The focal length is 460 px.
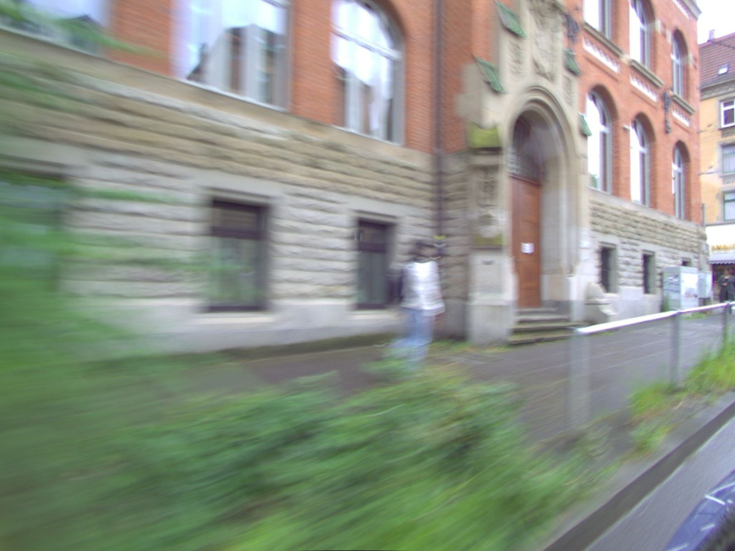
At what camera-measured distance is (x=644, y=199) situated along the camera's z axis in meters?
15.2

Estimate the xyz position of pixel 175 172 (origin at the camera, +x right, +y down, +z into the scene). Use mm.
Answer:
(-2633, -1359, 6156)

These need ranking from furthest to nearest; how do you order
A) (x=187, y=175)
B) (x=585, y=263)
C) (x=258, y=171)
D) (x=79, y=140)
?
(x=585, y=263)
(x=258, y=171)
(x=187, y=175)
(x=79, y=140)

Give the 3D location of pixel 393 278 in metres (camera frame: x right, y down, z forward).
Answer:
(0.32, 0.04, 5.77)

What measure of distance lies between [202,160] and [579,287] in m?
9.04

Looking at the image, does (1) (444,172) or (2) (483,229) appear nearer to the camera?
(2) (483,229)

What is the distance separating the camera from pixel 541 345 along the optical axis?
8408 millimetres

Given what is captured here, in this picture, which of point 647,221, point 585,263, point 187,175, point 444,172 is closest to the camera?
point 187,175

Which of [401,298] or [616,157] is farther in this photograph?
[616,157]

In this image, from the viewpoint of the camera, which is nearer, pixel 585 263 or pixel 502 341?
pixel 502 341

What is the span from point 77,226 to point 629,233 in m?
13.8

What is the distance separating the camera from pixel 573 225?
1129cm

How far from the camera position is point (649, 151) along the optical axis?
620 inches

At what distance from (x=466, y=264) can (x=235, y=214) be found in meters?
4.59

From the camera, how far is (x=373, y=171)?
27.8 ft

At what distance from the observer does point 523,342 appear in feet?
28.0

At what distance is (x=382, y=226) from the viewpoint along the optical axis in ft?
29.7

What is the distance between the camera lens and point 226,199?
271 inches

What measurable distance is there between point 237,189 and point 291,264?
4.59ft

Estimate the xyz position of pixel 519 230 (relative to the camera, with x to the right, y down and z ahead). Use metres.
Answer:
(3.58, -1.03, 10.88)

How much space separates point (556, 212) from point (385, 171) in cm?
518

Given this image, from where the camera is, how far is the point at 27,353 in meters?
5.02

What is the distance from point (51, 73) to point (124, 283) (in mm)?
4587
